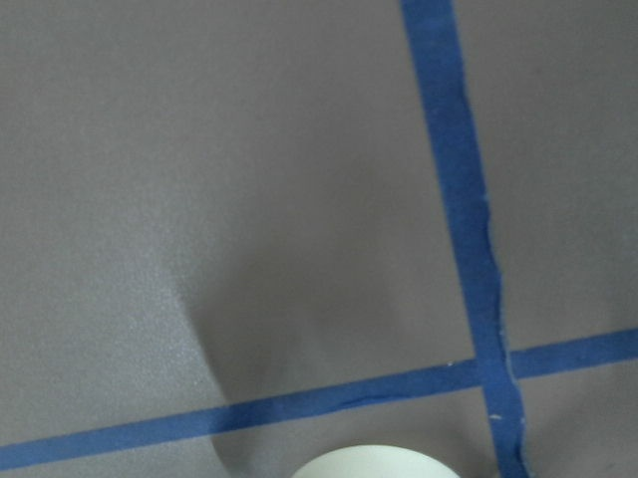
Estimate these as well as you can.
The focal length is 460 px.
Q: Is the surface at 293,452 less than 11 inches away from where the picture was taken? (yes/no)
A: Yes
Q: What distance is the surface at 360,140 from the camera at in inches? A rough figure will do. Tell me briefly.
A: About 5 inches.
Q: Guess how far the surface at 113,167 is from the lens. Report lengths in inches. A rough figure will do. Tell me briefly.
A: The surface at 113,167 sits about 5 inches away.
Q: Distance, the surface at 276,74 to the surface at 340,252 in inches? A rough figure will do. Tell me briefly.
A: approx 2 inches
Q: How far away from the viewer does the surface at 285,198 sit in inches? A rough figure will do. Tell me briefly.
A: It's 5 inches away.
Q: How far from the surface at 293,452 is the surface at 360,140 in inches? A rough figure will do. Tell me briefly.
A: It's about 4 inches.
